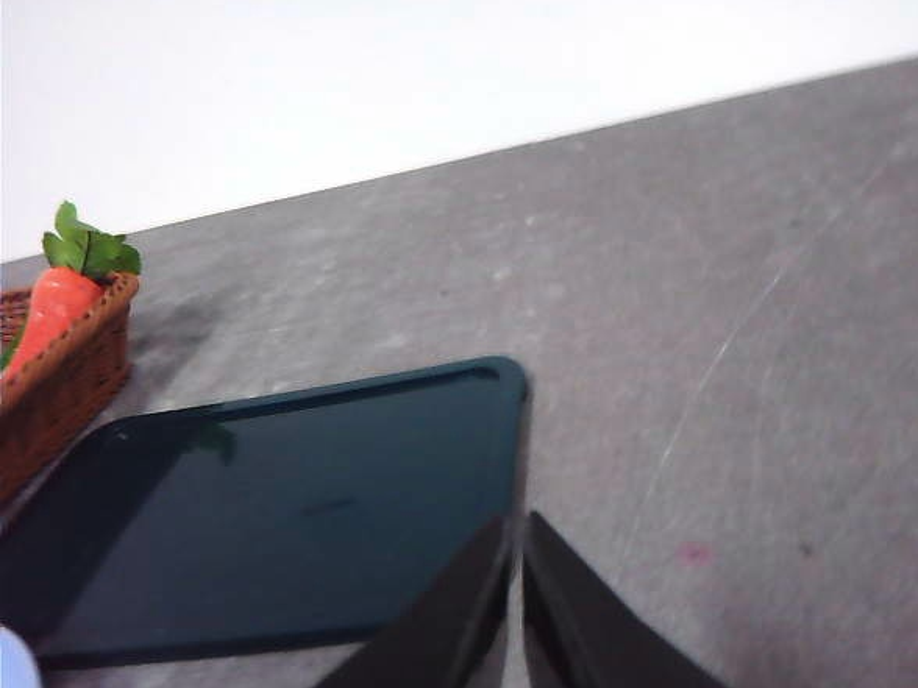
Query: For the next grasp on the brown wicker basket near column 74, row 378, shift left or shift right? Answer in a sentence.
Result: Measured against the claw, the brown wicker basket near column 74, row 378 lies left.
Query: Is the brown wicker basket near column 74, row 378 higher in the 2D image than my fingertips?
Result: Yes.
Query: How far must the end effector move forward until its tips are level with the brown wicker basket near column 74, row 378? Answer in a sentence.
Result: In the pointing direction, the distance still to close between the jaws and the brown wicker basket near column 74, row 378 is 28.5 centimetres.
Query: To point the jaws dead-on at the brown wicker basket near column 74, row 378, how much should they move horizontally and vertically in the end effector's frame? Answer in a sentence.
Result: It's 26.0 centimetres to the left and 8.7 centimetres down in the gripper's frame.
